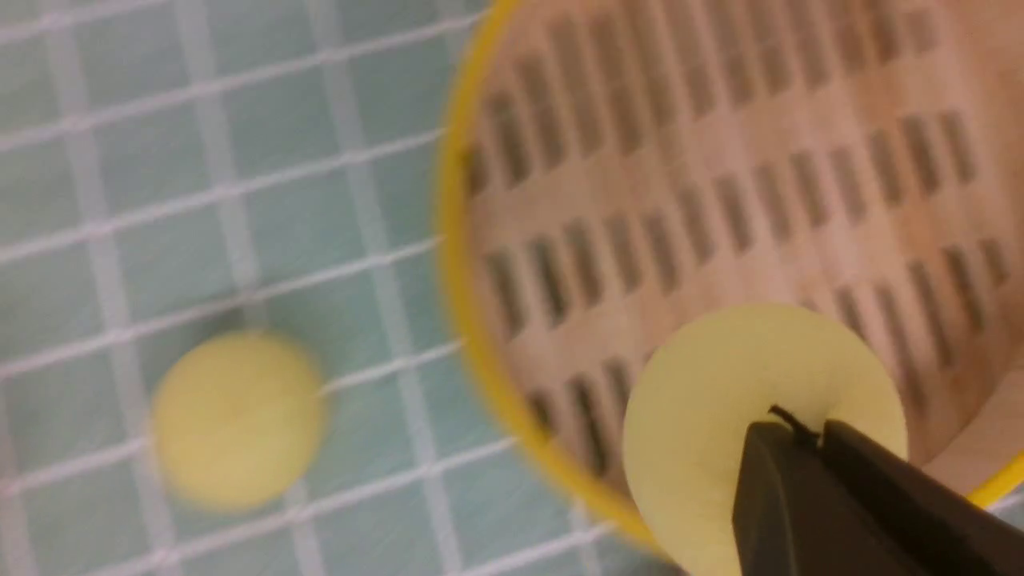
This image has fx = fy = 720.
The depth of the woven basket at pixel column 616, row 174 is 25.1 cm.
